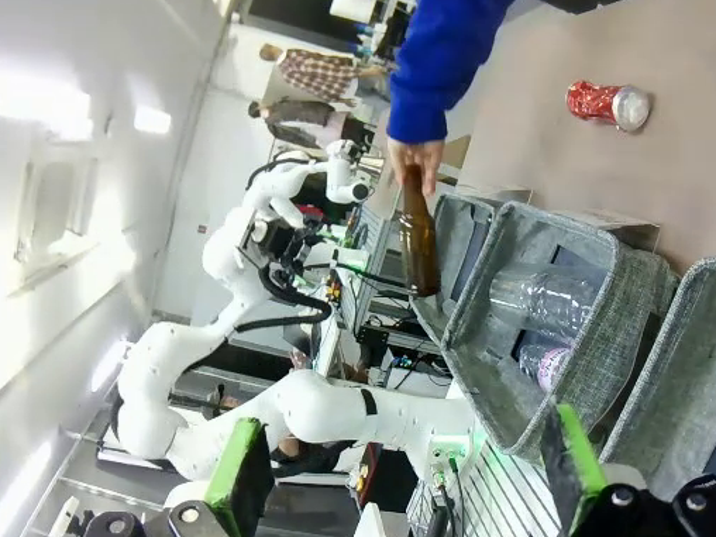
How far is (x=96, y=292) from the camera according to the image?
147.23 inches

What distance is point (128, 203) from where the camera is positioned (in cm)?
411.2

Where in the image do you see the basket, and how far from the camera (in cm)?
(709,344), 32.5 cm

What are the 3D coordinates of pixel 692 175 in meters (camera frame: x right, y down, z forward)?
(0.322, -0.093, 0.415)

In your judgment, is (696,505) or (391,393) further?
(391,393)

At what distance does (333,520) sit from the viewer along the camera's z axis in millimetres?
3641

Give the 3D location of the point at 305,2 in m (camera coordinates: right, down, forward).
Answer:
(-0.586, -2.789, 4.853)

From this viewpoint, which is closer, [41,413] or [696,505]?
[696,505]

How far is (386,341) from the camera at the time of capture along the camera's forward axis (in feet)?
8.514

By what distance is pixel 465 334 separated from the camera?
681 mm

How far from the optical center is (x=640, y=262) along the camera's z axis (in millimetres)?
379

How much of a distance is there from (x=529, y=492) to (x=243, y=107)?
4914 millimetres

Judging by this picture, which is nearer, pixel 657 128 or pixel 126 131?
pixel 657 128

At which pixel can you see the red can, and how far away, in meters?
(605, 103), 0.530 meters

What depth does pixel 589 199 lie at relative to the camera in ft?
1.940

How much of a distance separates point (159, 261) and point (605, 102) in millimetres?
5239

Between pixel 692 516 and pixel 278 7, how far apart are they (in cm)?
560.6

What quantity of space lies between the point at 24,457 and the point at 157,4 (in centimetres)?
351.0

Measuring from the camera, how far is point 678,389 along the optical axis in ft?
1.095
